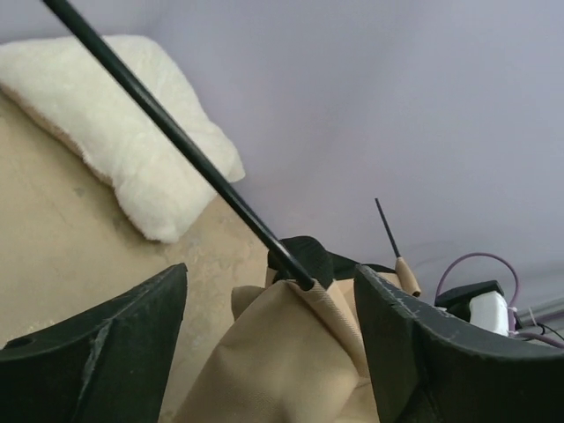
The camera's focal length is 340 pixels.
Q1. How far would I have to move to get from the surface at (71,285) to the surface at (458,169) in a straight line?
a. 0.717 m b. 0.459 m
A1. a

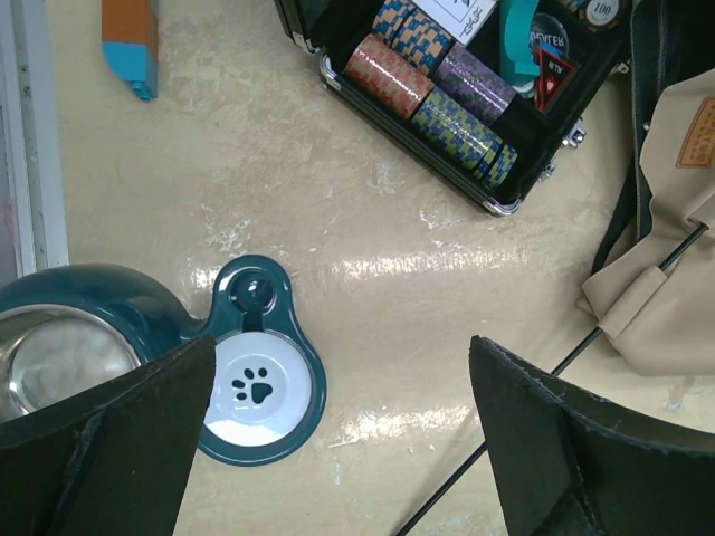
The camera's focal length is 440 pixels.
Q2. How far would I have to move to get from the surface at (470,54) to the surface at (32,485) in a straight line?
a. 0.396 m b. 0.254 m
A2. a

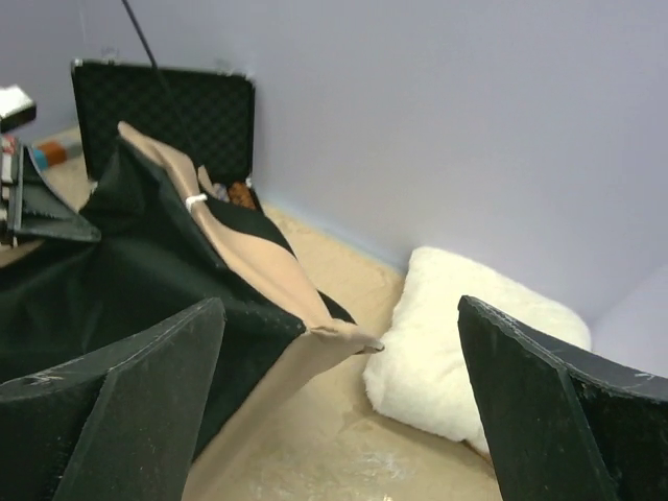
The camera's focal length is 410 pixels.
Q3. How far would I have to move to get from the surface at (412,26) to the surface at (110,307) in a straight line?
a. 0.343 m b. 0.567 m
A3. b

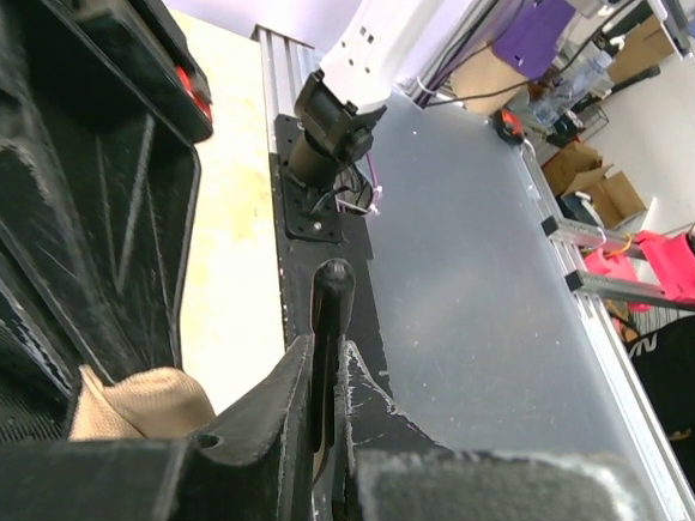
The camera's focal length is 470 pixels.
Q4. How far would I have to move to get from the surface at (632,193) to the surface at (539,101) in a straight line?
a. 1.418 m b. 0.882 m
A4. a

